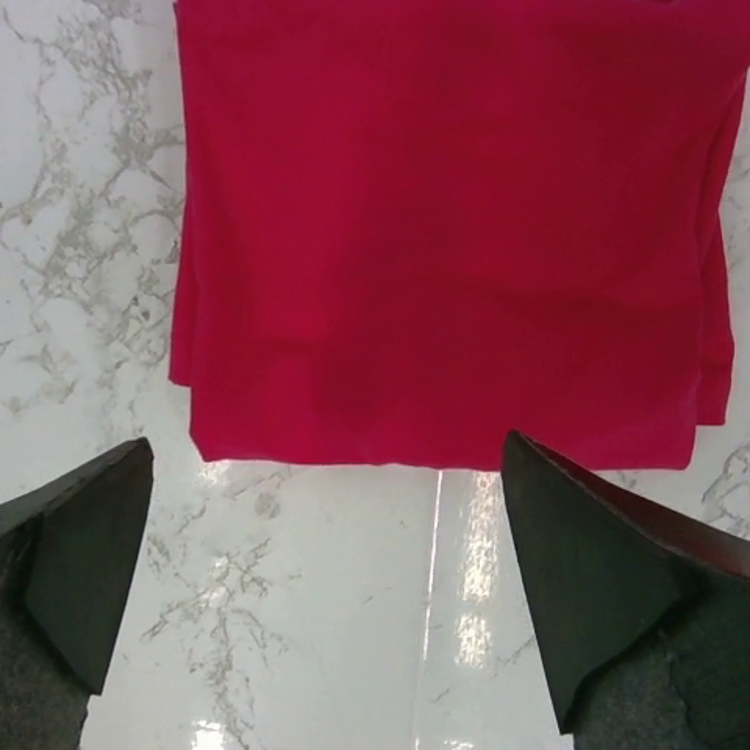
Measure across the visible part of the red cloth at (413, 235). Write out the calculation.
Real span ≈ 22.3 cm
Opposite edges: (183, 235), (721, 235)
Span in pixels = 721 − 183 = 538 px
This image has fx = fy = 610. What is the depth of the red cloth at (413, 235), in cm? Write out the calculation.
Depth = focal length × real span ÷ span in pixels = 610 × 22.3 ÷ 538 = 25.3 cm
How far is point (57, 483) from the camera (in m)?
0.114
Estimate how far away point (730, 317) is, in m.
0.271
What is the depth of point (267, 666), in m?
0.307
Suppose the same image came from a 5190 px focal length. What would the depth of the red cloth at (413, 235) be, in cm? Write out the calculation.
Depth = focal length × real span ÷ span in pixels = 5190 × 22.3 ÷ 538 = 215.1 cm
